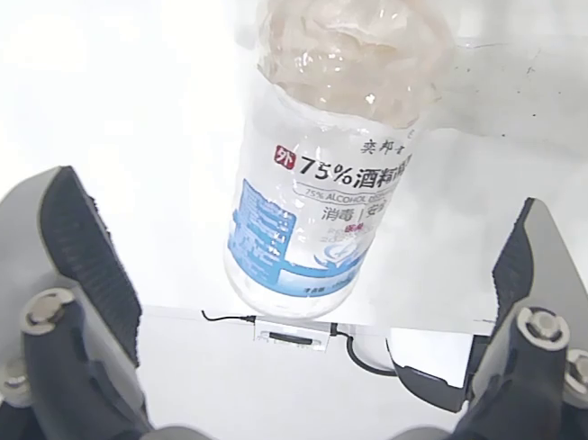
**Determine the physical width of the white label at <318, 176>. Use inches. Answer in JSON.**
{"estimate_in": 2.1}

